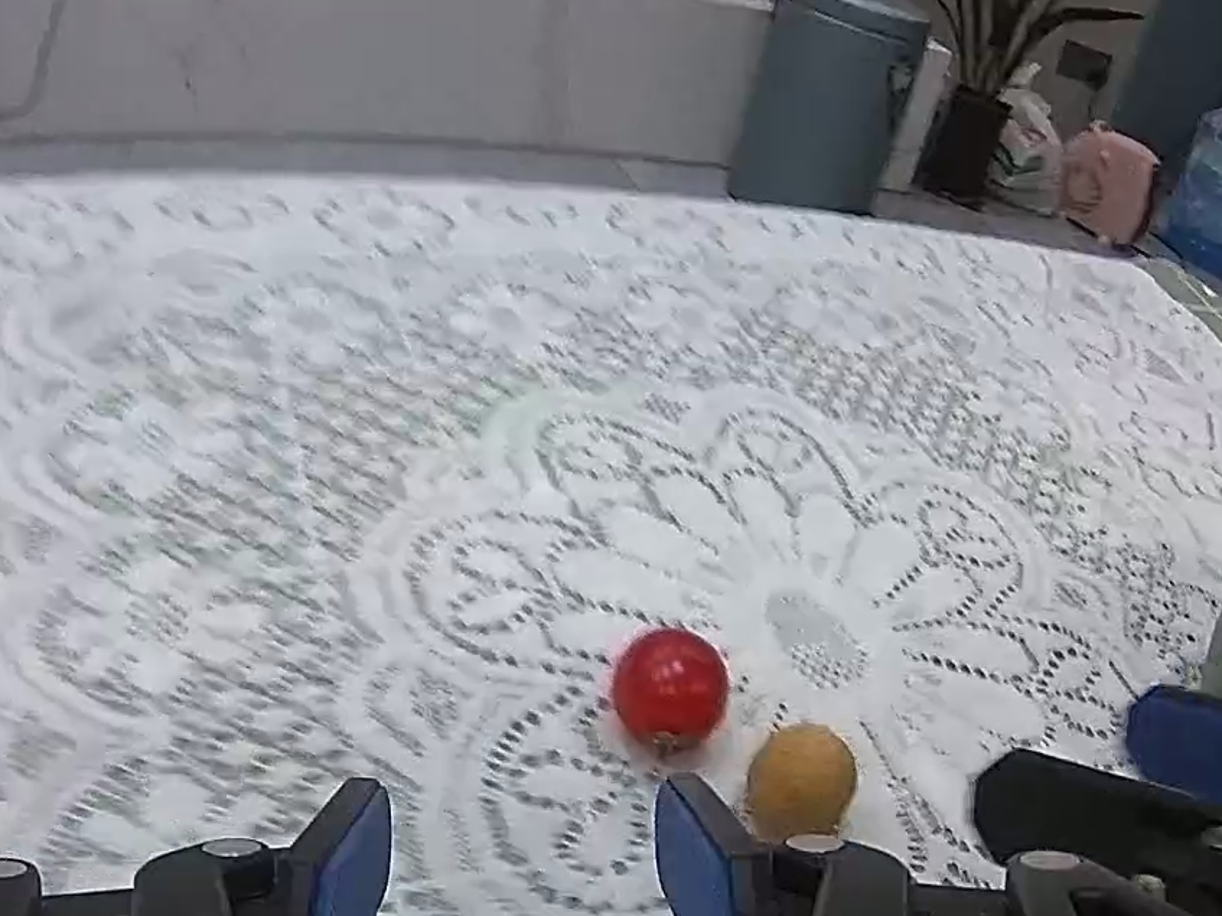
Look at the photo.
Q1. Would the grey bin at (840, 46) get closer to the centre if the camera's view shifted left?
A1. no

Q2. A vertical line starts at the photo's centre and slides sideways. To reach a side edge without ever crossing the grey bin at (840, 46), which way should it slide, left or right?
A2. left

